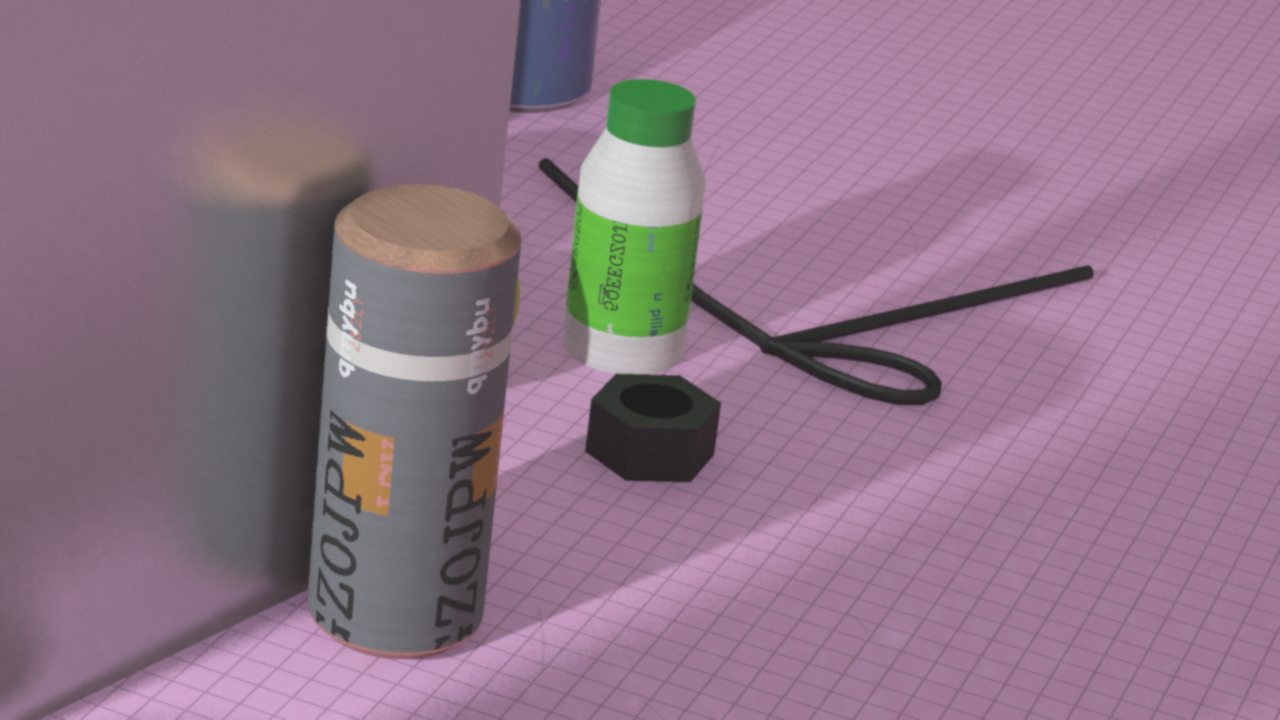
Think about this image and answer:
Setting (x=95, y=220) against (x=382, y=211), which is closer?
(x=95, y=220)

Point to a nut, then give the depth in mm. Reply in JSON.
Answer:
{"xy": [652, 427], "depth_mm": 1046}

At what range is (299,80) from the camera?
88.1 cm

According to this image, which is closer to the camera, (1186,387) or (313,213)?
(313,213)

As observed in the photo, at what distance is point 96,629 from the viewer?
0.899 meters

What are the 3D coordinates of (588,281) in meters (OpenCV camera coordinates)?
(-0.018, -0.027, 1.114)

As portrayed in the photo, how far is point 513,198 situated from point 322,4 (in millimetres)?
376

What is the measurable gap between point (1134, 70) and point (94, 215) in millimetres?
724

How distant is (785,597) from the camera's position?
3.274 ft

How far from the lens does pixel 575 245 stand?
1.118m

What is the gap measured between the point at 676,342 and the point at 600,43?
31.3 centimetres

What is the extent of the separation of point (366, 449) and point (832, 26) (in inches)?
23.77

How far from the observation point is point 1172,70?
57.37 inches

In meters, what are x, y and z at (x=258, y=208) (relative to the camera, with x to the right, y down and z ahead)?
(-0.106, -0.042, 0.887)

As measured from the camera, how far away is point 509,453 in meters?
1.062

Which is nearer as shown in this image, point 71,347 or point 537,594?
point 71,347

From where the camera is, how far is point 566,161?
1287mm

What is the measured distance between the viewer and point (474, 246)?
0.887 meters
